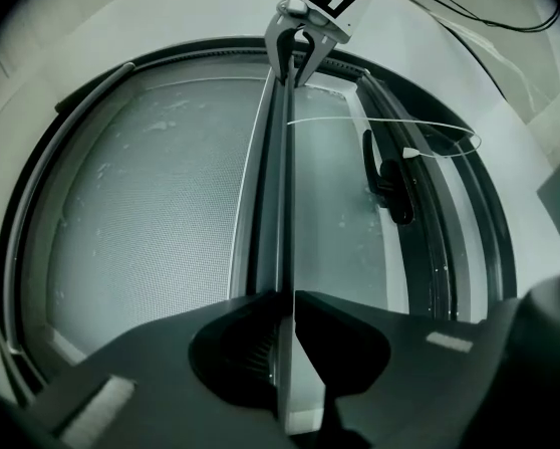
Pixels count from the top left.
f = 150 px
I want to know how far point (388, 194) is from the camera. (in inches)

about 9 inches

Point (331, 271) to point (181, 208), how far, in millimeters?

about 248 millimeters

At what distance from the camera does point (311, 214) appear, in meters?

about 0.23 meters

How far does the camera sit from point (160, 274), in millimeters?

about 181 millimeters

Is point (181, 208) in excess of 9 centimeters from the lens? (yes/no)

yes

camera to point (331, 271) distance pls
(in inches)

about 8 inches

